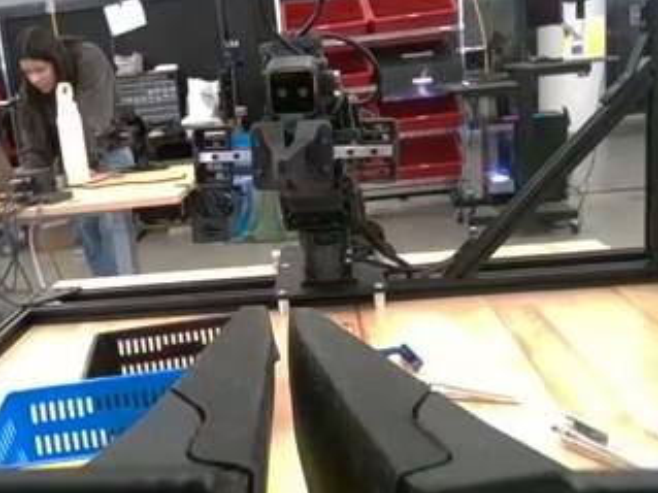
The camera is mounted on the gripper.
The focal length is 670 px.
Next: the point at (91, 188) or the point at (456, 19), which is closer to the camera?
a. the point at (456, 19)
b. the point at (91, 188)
b.
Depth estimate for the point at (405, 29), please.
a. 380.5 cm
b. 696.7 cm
a.
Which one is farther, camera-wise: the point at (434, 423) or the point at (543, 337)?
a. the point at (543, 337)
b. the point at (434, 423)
a.
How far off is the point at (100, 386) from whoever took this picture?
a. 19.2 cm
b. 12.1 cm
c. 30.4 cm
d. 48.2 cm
d.
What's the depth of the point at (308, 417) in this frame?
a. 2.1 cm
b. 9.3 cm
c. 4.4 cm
b.
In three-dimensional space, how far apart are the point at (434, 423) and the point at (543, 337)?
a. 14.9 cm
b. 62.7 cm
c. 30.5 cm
b.
